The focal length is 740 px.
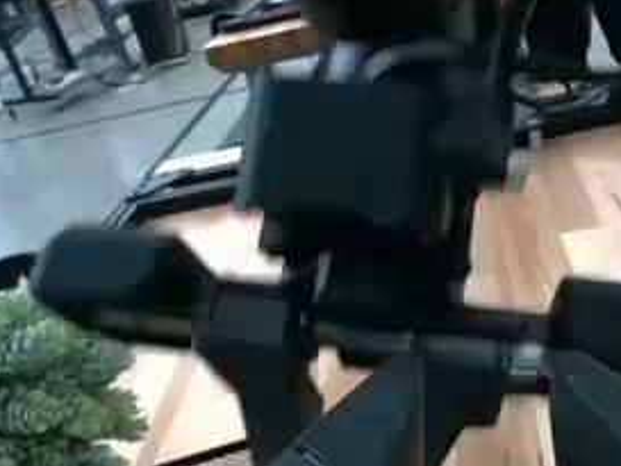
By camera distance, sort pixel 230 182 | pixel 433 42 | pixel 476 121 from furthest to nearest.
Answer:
pixel 230 182 → pixel 433 42 → pixel 476 121

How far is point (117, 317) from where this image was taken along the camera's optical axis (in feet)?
0.72

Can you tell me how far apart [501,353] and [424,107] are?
73 millimetres

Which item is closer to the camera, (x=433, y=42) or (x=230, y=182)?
(x=433, y=42)

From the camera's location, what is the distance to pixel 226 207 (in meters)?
0.78

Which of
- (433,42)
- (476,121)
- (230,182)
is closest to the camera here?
(476,121)

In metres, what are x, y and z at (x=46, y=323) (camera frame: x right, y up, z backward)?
(-0.113, -0.040, -0.342)

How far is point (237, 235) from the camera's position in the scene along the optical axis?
71.1 cm

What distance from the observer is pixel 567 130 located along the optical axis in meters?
0.71

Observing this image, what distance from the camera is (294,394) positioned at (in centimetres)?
21.4

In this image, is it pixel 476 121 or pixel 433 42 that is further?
pixel 433 42

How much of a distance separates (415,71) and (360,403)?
128 millimetres

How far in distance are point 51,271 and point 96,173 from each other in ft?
12.25

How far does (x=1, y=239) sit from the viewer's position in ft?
11.15

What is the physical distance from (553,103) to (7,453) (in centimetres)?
60.8

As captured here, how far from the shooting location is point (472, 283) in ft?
1.69

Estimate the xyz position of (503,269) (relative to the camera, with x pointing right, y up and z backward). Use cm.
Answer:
(14.0, -2.6, -51.8)

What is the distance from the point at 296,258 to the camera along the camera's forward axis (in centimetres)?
22.0

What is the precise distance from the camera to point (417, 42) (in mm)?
206

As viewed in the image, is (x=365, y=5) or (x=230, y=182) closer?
(x=365, y=5)

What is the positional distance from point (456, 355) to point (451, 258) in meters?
0.03

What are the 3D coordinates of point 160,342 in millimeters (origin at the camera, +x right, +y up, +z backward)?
(-44, -33, -232)

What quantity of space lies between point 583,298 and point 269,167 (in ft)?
0.30
